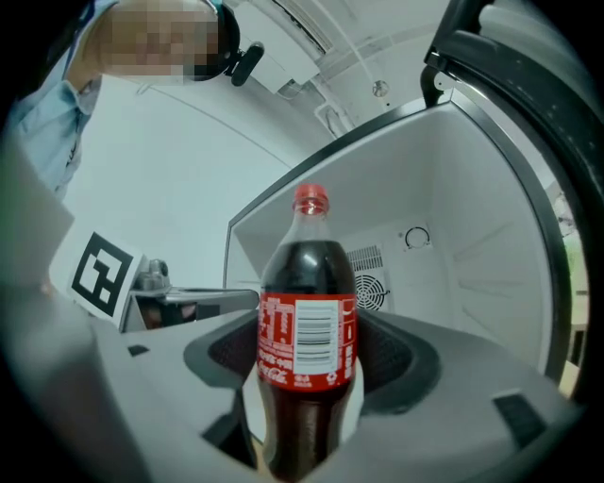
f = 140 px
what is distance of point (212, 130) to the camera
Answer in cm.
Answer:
68.9cm
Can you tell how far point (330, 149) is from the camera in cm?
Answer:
14.1cm
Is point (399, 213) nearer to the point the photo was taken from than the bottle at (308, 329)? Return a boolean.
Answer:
false
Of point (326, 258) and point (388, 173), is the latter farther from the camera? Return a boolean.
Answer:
true
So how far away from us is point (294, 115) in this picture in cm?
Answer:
159.7cm
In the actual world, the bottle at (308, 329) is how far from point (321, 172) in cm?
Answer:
15.0cm
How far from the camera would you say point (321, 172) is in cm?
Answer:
15.1cm
